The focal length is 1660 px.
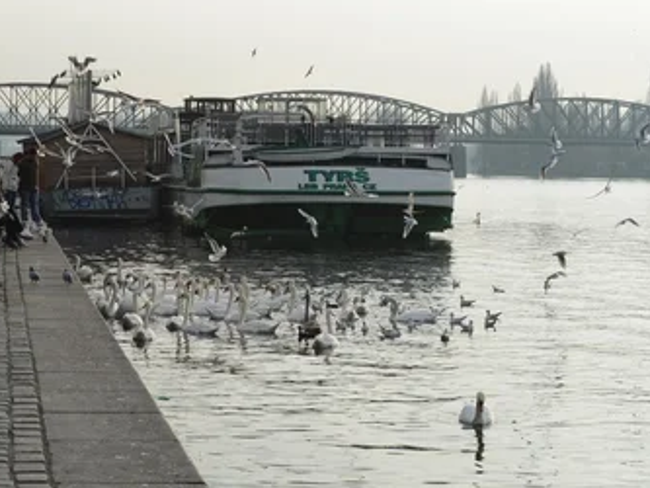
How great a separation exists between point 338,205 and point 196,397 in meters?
37.7

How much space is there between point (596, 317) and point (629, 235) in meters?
38.8

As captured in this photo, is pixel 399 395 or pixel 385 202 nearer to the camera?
pixel 399 395

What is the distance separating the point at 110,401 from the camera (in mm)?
11538

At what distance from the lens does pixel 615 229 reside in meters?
71.4

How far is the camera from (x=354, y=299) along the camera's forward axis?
25.0 meters

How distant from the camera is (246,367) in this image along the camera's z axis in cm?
1834

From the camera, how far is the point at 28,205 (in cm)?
3926

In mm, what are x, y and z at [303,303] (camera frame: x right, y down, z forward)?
(-322, 892, 24866)

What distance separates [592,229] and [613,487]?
200ft

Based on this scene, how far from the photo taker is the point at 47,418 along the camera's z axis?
10776 mm

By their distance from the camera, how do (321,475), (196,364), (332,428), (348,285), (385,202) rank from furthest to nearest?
(385,202), (348,285), (196,364), (332,428), (321,475)

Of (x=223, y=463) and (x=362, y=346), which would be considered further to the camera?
(x=362, y=346)

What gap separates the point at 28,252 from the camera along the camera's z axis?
30.0 m

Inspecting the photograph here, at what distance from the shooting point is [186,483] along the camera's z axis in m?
8.87

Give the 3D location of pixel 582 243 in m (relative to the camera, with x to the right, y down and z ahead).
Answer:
(9.08, -0.04, 59.19)

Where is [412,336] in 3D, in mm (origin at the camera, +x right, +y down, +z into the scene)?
(1185, 1254, 22551)

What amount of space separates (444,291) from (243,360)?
14.5 m

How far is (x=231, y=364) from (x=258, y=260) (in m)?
23.2

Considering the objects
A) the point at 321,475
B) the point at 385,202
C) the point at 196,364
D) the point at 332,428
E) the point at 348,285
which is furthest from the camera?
the point at 385,202

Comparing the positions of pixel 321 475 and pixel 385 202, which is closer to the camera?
pixel 321 475

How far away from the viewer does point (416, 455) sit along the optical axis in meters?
13.0

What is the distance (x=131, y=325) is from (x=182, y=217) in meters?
41.0
